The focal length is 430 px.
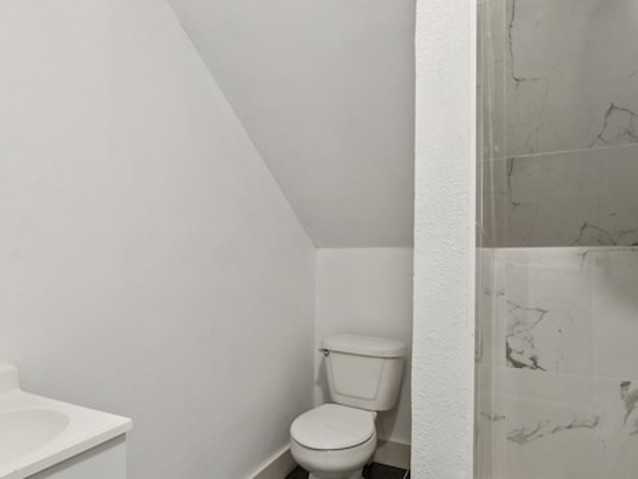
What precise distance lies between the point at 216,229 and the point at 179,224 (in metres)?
0.20

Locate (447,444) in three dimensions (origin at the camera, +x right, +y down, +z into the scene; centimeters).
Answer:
(26, 41, 86)

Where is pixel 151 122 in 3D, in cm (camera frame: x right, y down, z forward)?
(-56, -39, 146)

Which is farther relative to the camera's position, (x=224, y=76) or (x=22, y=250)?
(x=224, y=76)

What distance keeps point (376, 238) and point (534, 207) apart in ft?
2.60

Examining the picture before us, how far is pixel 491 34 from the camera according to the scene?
1.19 meters

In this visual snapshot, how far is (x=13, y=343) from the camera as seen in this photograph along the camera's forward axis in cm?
105

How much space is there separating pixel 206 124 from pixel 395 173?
0.83m

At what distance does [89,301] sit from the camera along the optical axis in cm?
124

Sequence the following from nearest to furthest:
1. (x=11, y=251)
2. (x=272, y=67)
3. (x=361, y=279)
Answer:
(x=11, y=251), (x=272, y=67), (x=361, y=279)

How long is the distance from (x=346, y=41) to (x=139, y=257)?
1053 mm

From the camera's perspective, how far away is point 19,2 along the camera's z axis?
1.11 meters

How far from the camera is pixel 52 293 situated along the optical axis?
1147 mm

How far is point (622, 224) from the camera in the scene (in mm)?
1707

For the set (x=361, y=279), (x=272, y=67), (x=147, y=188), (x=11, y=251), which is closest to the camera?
(x=11, y=251)

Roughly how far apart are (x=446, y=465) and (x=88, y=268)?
1.07 metres

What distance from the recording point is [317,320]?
8.17 feet

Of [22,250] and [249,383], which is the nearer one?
[22,250]

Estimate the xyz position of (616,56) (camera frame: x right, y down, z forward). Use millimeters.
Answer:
(856, -523, 1279)

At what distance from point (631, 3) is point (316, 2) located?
0.93m

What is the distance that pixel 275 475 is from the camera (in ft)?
6.69

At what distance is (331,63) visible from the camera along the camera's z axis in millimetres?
1671

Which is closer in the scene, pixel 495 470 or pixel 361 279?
pixel 495 470
